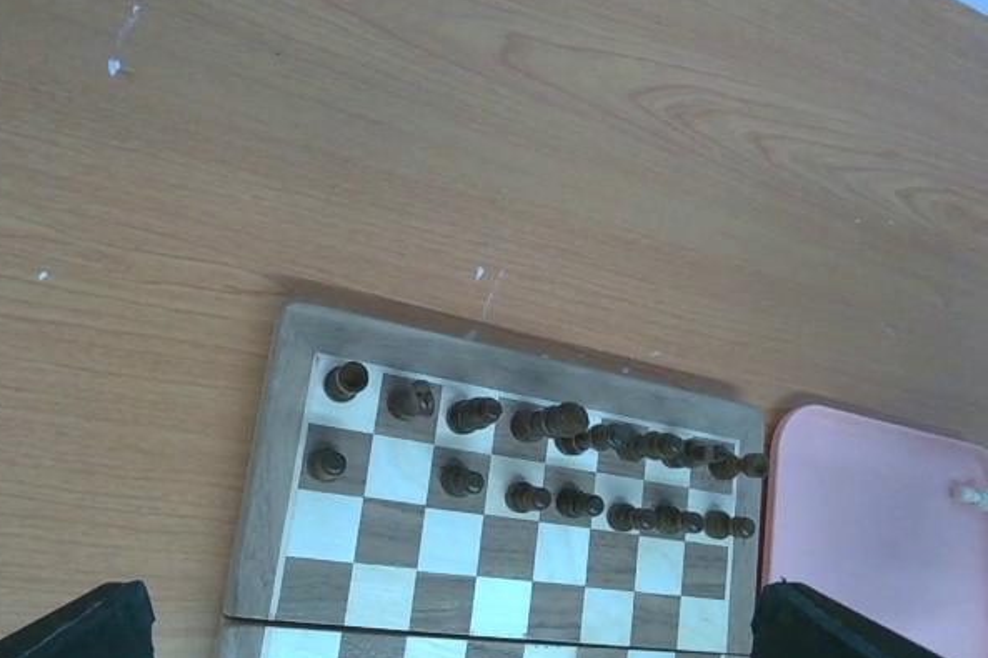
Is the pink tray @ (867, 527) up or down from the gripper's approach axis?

down

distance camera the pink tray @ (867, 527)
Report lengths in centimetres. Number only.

43.5

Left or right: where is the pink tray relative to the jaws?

right

